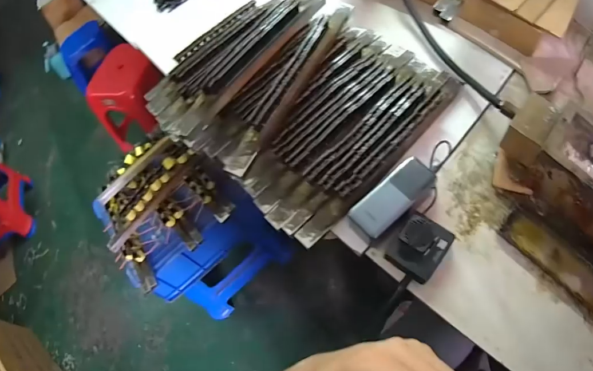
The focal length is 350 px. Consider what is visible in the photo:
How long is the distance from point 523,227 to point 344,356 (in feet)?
1.279

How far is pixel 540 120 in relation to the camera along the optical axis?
41.9 centimetres

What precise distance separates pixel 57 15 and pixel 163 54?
198.7cm

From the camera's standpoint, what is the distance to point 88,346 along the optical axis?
118.7cm

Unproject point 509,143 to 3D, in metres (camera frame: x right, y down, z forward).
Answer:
(0.309, -0.054, 0.443)

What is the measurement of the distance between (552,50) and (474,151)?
35.6 cm

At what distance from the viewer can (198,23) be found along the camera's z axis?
0.734 metres

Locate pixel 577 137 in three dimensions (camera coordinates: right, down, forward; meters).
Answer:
(0.422, -0.061, 0.406)

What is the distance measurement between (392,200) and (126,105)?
1.154 m

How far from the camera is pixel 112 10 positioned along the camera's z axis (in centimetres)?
100.1

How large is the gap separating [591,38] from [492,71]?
345mm

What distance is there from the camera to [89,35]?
1521 mm

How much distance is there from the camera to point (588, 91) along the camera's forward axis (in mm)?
521

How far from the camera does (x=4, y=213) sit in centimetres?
142.6

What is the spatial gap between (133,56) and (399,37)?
107.1cm

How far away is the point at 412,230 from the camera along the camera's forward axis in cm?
44.4

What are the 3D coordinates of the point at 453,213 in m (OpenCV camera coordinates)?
(0.231, 0.046, 0.487)

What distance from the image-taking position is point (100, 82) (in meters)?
1.190
